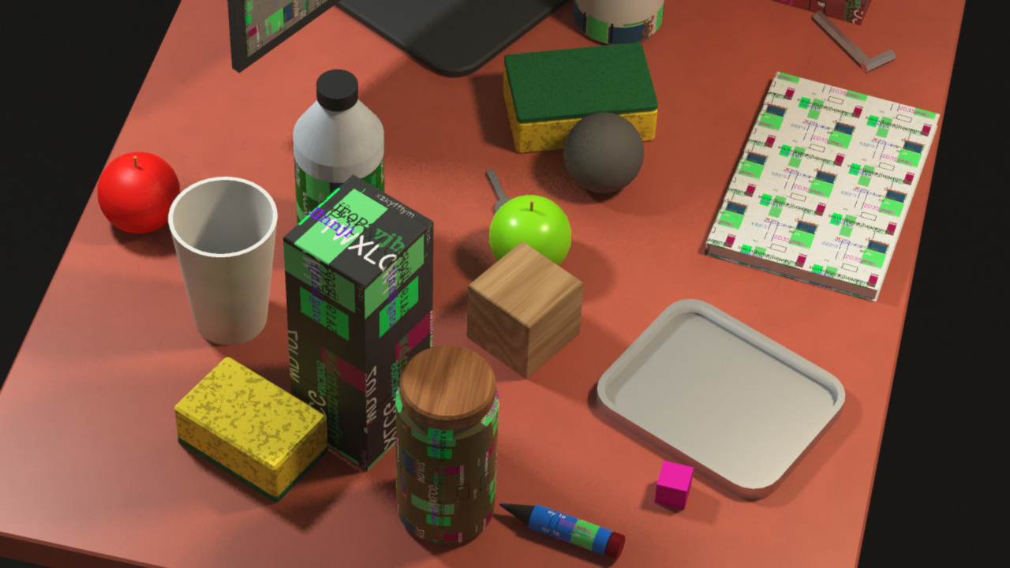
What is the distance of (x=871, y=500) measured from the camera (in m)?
3.06

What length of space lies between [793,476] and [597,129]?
31.8 centimetres

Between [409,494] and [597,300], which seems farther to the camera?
[597,300]

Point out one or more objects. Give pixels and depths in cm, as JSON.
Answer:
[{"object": "book", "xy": [823, 186], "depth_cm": 213.4}, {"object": "tray", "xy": [720, 397], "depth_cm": 200.8}]

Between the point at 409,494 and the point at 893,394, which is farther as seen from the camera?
the point at 893,394

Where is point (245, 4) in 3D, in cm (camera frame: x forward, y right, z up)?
(206.6, -19.4, 20.9)

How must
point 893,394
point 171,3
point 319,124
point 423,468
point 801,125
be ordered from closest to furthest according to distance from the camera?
point 423,468, point 319,124, point 801,125, point 893,394, point 171,3

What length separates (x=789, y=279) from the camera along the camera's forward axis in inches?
82.24

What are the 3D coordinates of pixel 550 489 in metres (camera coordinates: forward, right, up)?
(1.954, 0.032, -0.146)

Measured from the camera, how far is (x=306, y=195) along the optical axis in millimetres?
2029

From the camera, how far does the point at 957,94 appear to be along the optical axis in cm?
348.4

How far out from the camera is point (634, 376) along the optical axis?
79.50 inches

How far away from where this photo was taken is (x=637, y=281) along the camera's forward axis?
208.4 centimetres

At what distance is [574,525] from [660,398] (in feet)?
0.47

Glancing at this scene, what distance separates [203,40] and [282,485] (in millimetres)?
467

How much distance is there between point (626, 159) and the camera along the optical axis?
2102mm

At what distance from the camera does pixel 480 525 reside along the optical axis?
1914 millimetres

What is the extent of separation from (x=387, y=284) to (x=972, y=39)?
186.9 cm
